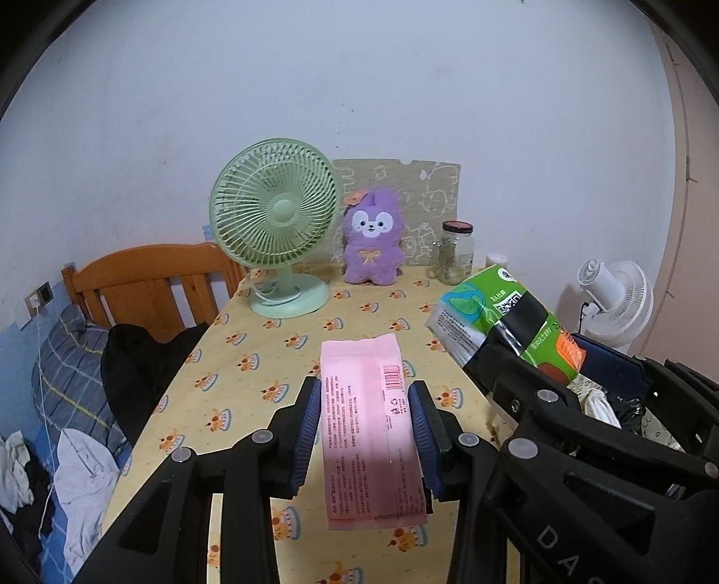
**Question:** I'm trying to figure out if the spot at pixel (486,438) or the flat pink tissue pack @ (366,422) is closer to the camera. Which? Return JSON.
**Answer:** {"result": "flat pink tissue pack @ (366,422)"}

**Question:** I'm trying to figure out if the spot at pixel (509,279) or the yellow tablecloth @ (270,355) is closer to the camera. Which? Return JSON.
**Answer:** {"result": "spot at pixel (509,279)"}

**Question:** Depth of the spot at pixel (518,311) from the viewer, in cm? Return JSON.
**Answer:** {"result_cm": 11.6}

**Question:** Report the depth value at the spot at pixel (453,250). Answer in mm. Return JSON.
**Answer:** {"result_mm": 585}

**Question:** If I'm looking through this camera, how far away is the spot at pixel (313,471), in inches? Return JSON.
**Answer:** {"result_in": 10.1}

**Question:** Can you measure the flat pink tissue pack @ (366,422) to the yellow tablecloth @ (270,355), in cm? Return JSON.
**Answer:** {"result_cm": 34.7}

